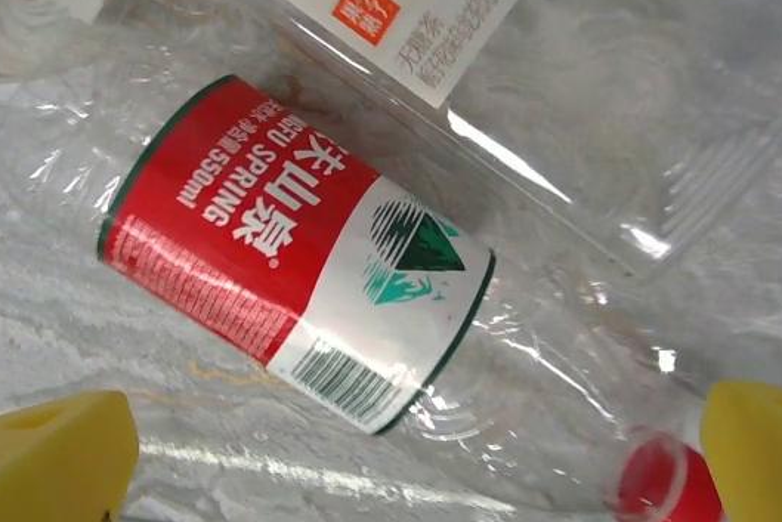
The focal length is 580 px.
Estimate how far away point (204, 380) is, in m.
0.226
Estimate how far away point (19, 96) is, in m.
0.197
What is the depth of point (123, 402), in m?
0.093
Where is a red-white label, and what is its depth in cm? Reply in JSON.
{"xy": [244, 219], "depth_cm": 14.3}
